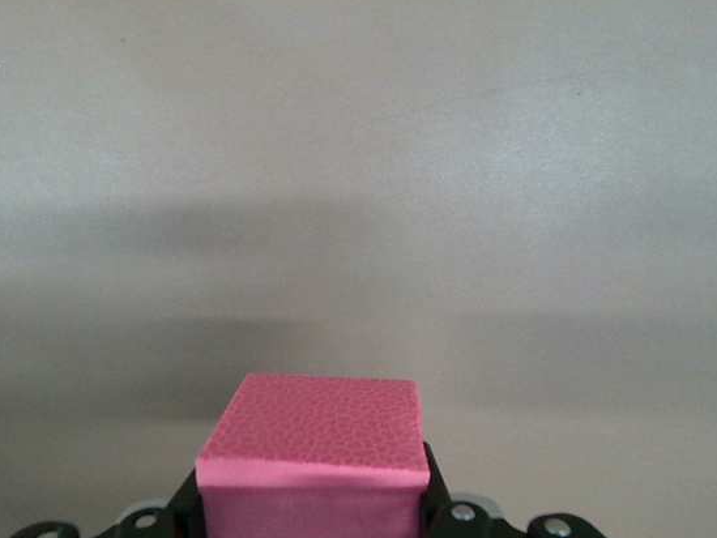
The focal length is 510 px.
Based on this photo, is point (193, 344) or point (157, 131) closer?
point (157, 131)

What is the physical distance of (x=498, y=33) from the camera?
0.963 feet

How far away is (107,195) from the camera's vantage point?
314 millimetres

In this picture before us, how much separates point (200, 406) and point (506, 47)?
0.294 metres

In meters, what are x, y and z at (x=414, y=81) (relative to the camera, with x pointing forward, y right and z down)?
(0.299, 0.033, -0.110)

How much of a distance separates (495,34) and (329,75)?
0.323 feet

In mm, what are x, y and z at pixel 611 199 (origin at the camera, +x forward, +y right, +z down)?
(306, 153, -42)

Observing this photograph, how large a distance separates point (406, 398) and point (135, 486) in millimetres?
271

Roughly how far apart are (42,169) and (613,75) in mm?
350

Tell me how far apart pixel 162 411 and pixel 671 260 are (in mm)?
341

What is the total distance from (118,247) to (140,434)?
0.418 feet

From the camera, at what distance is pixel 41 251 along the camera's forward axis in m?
0.320

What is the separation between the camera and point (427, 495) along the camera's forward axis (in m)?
0.122

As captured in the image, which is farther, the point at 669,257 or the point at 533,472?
the point at 533,472

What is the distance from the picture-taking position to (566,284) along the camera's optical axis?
0.315 meters

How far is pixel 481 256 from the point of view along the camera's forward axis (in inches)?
12.35

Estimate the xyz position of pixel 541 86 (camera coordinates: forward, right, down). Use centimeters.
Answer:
(29.7, 10.7, -10.7)

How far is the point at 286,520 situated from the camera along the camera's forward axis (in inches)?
4.83

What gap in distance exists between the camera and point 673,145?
0.300m

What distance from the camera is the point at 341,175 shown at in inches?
12.14

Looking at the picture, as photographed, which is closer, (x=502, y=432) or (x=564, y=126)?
(x=564, y=126)
